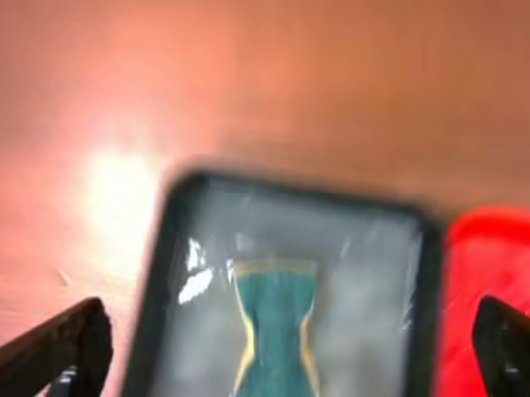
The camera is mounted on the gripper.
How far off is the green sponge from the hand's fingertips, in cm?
17.6 cm
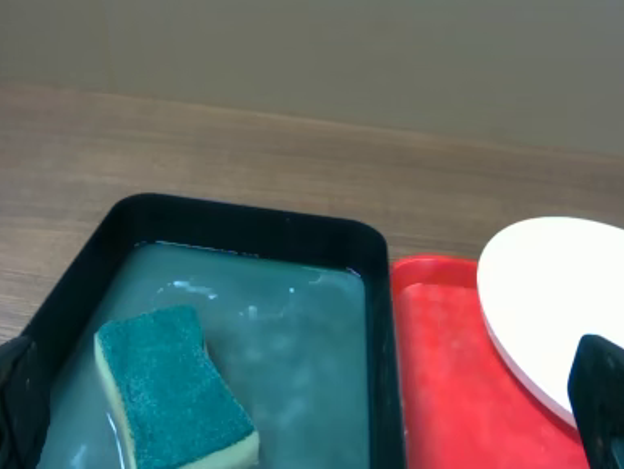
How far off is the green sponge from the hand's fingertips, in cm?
16.9 cm
